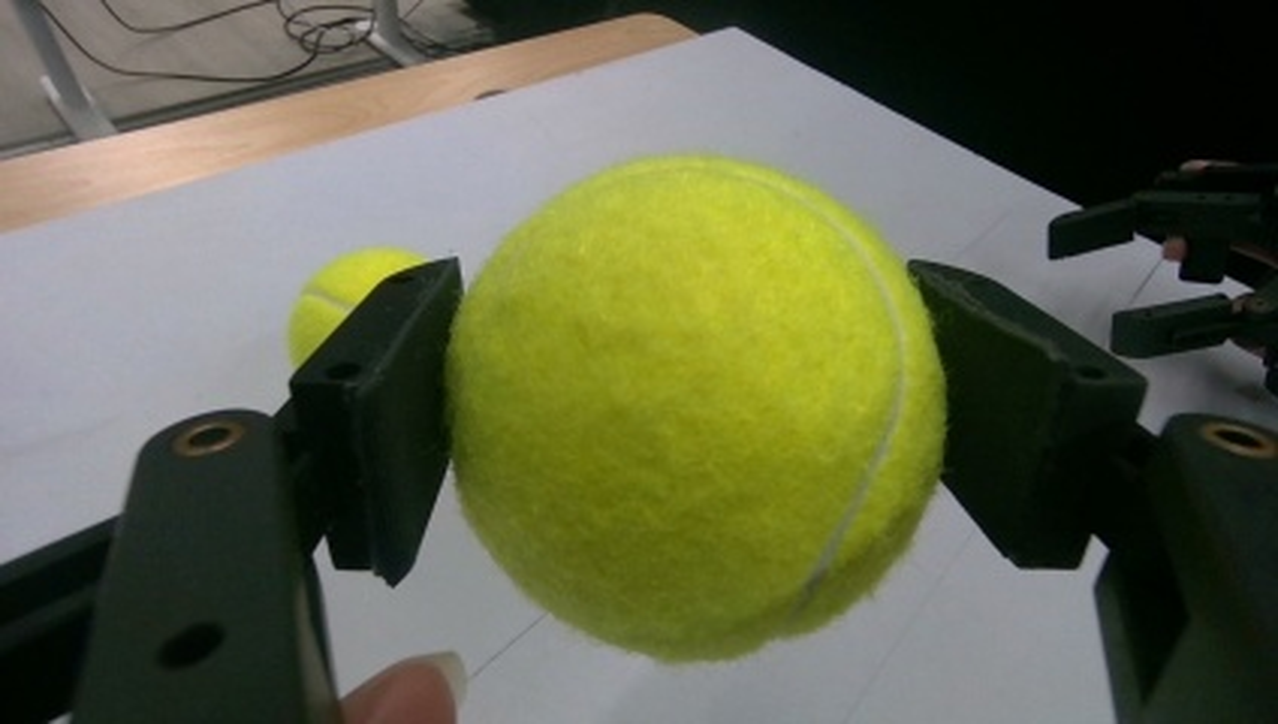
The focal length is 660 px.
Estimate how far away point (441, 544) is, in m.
0.231
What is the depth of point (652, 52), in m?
0.546
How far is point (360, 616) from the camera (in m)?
0.210
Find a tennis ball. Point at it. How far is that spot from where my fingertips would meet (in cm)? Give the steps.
Where the fingertips would meet: pixel (667, 333), depth ≈ 10.8 cm
Tennis ball: pixel (697, 384), depth ≈ 7.7 cm
Forward = object depth − fingertip depth = 7.7 − 10.8 = -3.1 cm
Right of the fingertips ≈ 0.2 cm
Down from the fingertips ≈ 0.7 cm
Distance = √(forward² + right² + down²) = √((-3.1)² + 0.2² + 0.7²) = 3.2 cm
